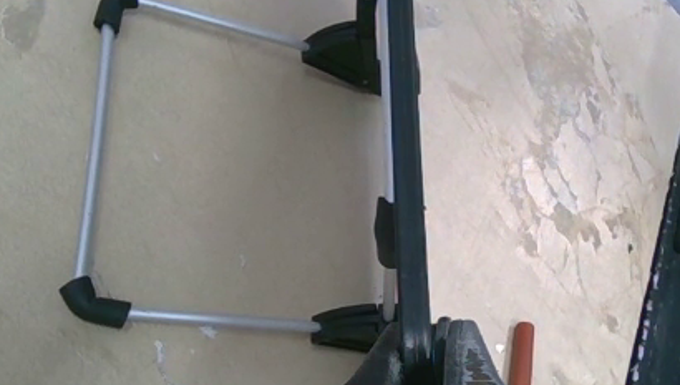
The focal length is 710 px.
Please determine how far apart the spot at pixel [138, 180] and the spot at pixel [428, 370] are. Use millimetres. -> 239
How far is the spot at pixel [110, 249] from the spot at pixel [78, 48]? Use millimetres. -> 95
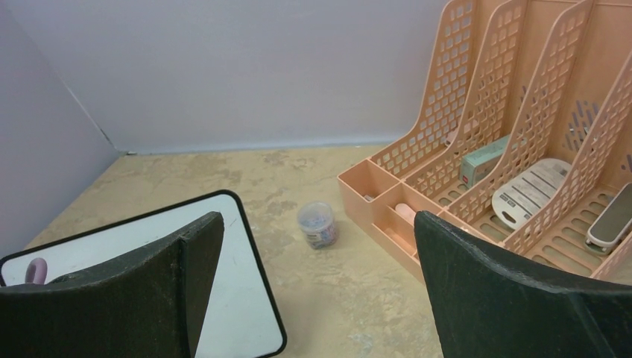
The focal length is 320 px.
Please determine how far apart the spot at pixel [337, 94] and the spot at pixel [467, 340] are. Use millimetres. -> 628
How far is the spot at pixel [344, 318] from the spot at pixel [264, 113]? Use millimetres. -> 497
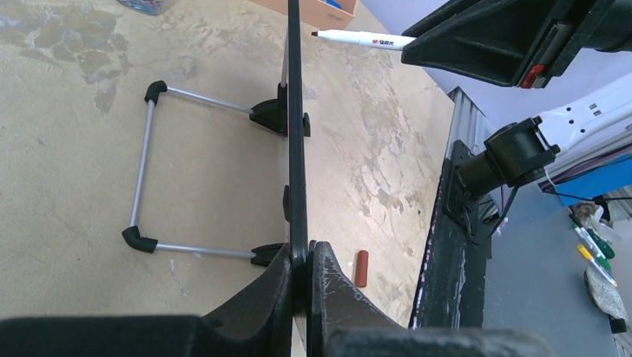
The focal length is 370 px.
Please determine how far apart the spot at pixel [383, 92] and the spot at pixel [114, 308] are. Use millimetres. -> 498
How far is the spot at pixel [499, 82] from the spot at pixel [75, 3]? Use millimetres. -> 367
